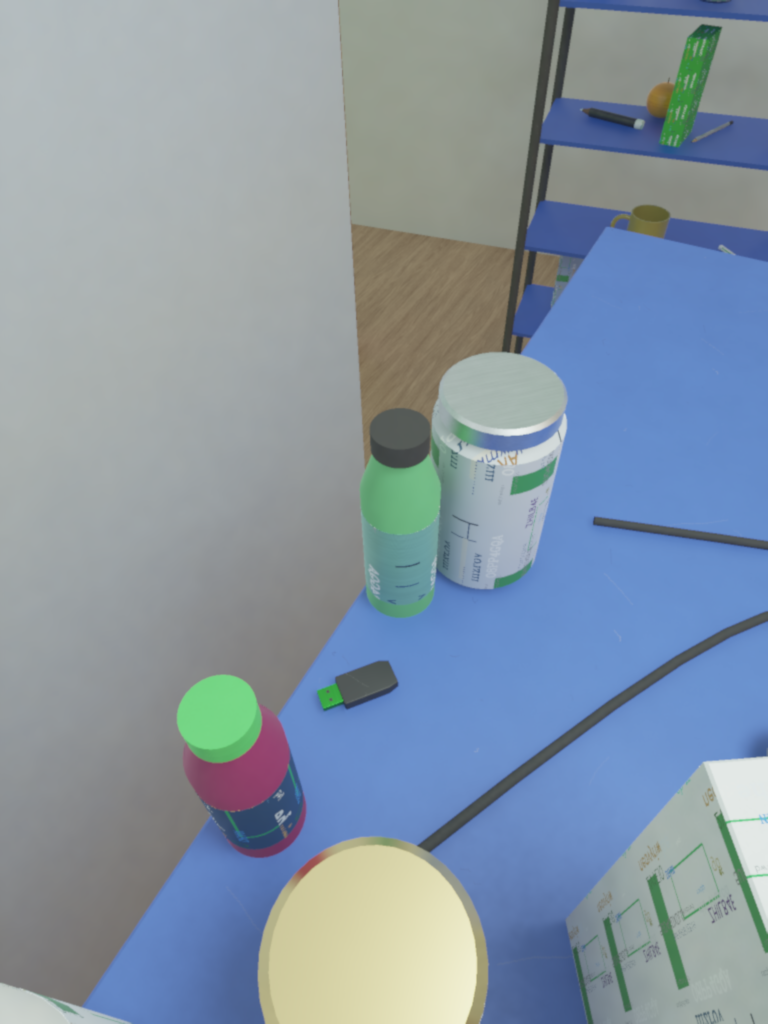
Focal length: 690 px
Estimate depth: the plug at pixel [359, 686]. Roughly is fine.
It's about 39 centimetres away.

Give the depth of point [348, 345] relative to the camera. Roughly is fine.
104 centimetres from the camera.

What's the distance from my viewpoint to the bottle at pixel [241, 766]? Roughly is fine.
27 centimetres.

